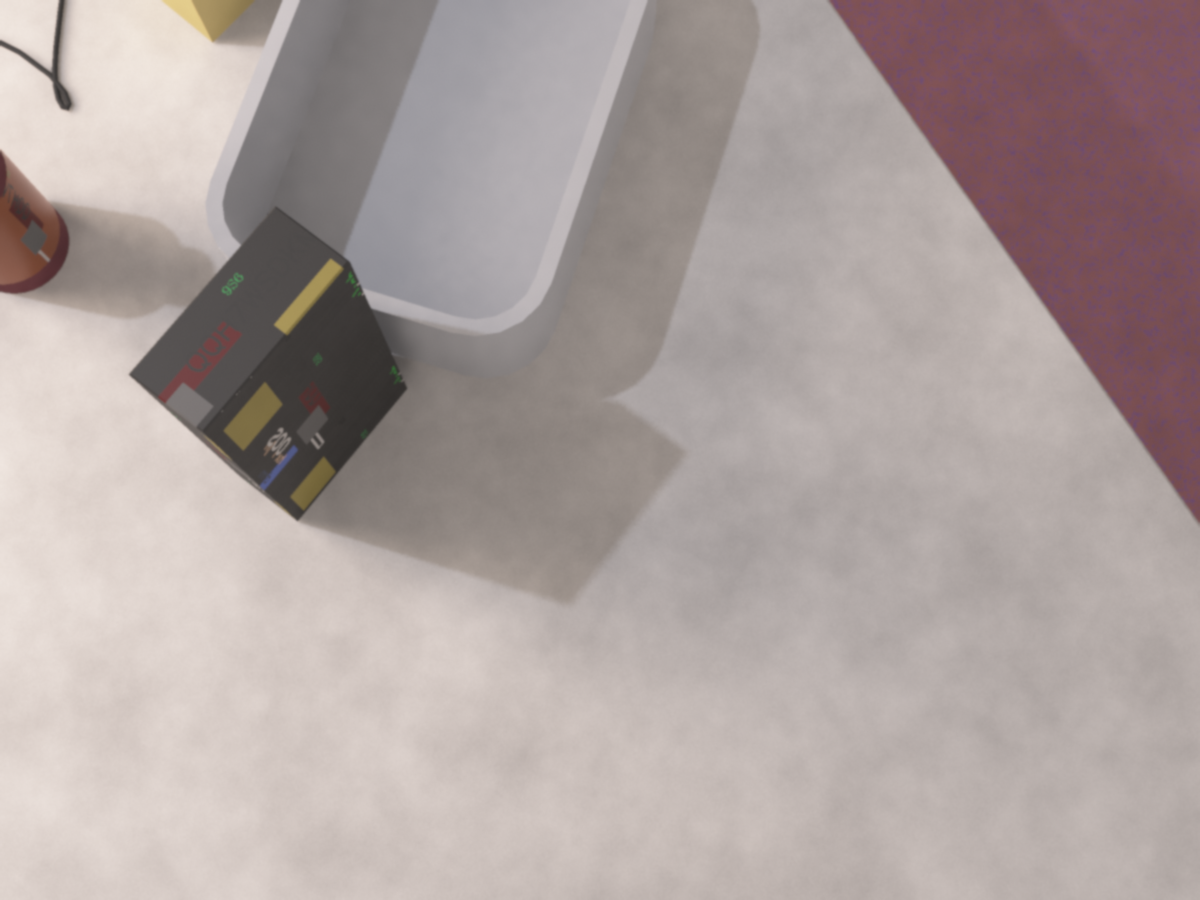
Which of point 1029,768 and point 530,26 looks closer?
point 1029,768

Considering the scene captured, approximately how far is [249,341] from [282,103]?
22.4cm

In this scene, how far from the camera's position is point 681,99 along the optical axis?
2.616 ft

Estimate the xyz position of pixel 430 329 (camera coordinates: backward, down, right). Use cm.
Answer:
(-69.9, -5.6, -7.9)

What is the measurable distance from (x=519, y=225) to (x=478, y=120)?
2.48 inches

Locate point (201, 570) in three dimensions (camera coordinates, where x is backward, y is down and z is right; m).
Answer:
(-0.739, 0.059, -0.196)

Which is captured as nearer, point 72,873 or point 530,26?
point 72,873

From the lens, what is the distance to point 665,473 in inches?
29.56

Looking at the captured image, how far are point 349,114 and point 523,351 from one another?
168 mm

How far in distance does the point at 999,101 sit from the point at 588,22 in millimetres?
1128

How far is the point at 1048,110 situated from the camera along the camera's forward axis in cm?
180.1

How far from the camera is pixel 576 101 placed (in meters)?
0.794

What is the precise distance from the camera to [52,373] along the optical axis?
29.99 inches

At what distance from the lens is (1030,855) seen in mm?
709

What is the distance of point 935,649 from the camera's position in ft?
2.400

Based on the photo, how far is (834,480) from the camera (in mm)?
750

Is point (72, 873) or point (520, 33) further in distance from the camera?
point (520, 33)

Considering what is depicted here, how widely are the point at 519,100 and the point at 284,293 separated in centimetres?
26.2

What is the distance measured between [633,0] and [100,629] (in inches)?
15.85

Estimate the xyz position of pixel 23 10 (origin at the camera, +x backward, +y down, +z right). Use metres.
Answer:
(-0.808, -0.237, -0.311)

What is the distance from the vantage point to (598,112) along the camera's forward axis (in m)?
0.718
